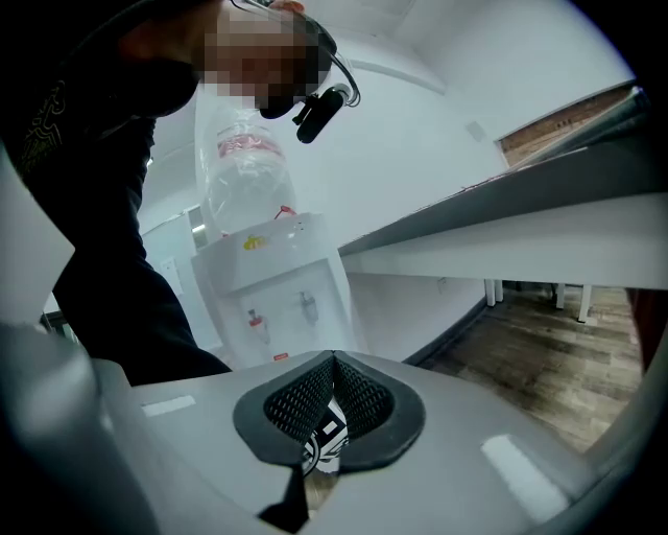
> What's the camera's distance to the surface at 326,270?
0.317 meters.
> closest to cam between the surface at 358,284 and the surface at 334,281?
The surface at 334,281.
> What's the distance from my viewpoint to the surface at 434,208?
0.111 meters.
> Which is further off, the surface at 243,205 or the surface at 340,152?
The surface at 340,152.
